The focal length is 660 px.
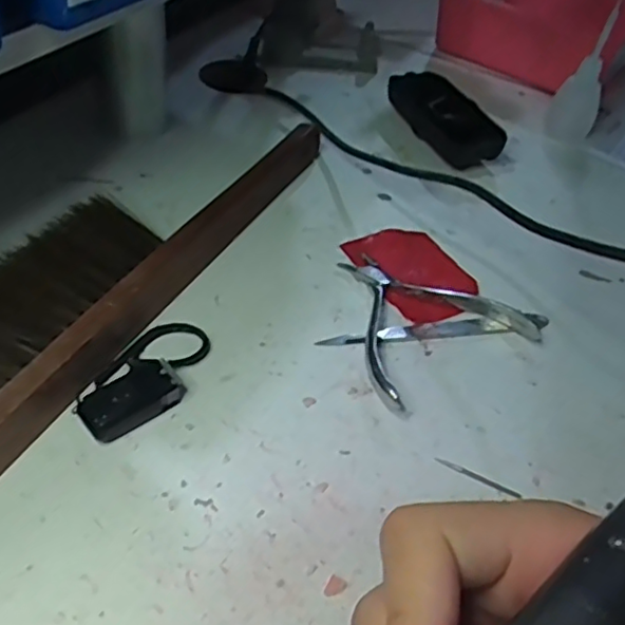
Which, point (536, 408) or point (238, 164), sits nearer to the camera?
point (536, 408)

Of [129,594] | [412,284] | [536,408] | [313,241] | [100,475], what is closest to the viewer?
[129,594]

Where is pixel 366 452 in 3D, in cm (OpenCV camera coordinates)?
(2.6, 6.7, 31.6)

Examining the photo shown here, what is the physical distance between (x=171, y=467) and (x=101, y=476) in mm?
31

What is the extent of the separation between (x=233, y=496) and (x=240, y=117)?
33.8cm

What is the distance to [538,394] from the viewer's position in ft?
1.16

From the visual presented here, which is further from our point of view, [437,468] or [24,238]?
[24,238]

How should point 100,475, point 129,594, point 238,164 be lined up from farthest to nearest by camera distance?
point 238,164 → point 100,475 → point 129,594

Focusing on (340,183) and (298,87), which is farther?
(298,87)

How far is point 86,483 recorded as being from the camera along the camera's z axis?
292 millimetres

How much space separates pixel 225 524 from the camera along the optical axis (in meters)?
0.28

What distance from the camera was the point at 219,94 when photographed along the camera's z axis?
0.55 m

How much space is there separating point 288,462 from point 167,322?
0.10 metres

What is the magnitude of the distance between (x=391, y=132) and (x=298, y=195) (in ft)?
0.39

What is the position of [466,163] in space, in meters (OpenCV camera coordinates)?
(0.119, -0.115, 0.510)

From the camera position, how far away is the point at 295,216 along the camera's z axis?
45.7 centimetres

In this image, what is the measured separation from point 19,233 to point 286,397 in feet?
0.60

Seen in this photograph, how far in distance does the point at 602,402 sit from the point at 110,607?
260 millimetres

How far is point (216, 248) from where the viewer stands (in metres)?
0.41

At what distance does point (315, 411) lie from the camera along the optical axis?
33.3cm

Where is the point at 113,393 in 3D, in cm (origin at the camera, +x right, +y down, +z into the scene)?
(-9.3, 3.8, 30.9)

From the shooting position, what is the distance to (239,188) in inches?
16.82

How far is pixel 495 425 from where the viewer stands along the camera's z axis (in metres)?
0.34
